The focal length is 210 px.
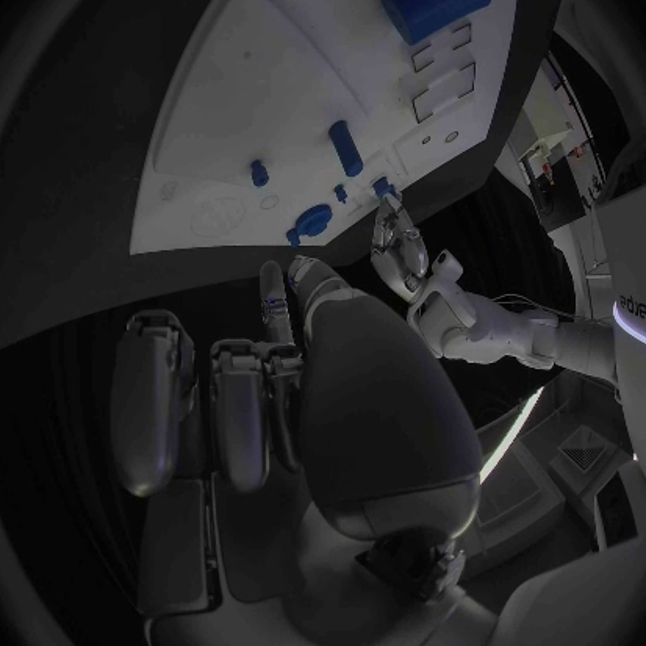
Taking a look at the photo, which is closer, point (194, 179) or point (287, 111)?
point (287, 111)

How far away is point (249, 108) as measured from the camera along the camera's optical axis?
10.0 centimetres

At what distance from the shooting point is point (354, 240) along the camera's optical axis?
57.8 centimetres

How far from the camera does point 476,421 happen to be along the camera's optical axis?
103.4 centimetres

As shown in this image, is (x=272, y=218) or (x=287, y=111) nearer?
(x=287, y=111)

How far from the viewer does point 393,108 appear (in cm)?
15.6

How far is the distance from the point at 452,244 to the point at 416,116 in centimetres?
111.1

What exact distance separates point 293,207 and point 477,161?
0.422m

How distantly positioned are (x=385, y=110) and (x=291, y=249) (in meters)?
0.293

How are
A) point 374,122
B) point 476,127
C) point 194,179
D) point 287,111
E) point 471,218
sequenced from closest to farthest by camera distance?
point 287,111 → point 194,179 → point 374,122 → point 476,127 → point 471,218

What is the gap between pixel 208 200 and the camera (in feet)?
0.570

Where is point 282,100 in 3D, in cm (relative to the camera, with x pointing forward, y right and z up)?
(10.5, -2.6, 11.5)

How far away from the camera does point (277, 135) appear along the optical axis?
13.1cm

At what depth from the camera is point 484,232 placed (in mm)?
991

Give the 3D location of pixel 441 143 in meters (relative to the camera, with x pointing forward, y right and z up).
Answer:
(0.229, 0.171, 0.205)

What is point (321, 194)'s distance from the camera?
269 mm

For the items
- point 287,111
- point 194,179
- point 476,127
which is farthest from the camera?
point 476,127

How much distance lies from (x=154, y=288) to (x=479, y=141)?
0.574 m

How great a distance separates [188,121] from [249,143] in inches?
1.92

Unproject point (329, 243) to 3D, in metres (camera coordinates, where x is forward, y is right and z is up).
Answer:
(0.505, 0.016, 0.158)

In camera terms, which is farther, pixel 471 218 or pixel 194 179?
pixel 471 218

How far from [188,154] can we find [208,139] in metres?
0.016

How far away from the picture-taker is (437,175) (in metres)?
0.355
